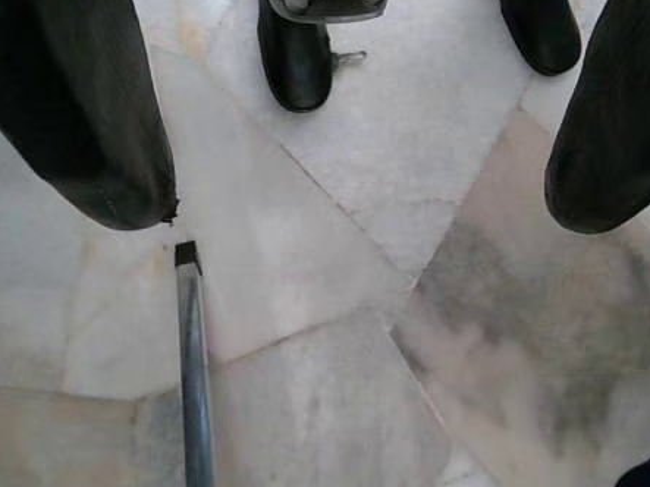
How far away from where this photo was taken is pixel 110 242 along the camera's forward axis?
602 mm

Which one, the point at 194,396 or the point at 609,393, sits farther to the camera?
the point at 609,393

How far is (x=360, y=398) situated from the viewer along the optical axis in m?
0.629

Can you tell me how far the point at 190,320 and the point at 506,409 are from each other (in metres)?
0.371

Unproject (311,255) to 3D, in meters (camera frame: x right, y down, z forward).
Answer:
(-0.014, 0.014, 0.615)

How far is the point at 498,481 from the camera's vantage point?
0.651 metres

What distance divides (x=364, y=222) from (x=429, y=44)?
198 mm

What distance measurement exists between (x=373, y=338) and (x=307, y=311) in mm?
78

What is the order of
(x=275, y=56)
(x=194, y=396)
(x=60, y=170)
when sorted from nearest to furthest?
(x=60, y=170), (x=194, y=396), (x=275, y=56)

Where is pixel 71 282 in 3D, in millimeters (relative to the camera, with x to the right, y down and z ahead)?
(-259, 40, 603)

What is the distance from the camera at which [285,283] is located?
61.4 cm

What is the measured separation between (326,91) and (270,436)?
1.208 feet

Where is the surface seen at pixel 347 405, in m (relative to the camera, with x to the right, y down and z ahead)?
(0.024, 0.177, 0.628)

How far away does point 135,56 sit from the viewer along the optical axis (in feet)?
0.280

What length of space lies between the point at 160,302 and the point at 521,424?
423 mm

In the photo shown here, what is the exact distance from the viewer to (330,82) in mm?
607

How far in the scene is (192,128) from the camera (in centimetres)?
59.8

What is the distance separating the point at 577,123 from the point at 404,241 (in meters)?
0.536

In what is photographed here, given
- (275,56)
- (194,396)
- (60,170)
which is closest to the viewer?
(60,170)

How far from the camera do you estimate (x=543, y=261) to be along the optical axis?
639 millimetres

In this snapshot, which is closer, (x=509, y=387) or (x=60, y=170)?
(x=60, y=170)

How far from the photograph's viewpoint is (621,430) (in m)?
0.660

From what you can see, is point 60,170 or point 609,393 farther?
point 609,393
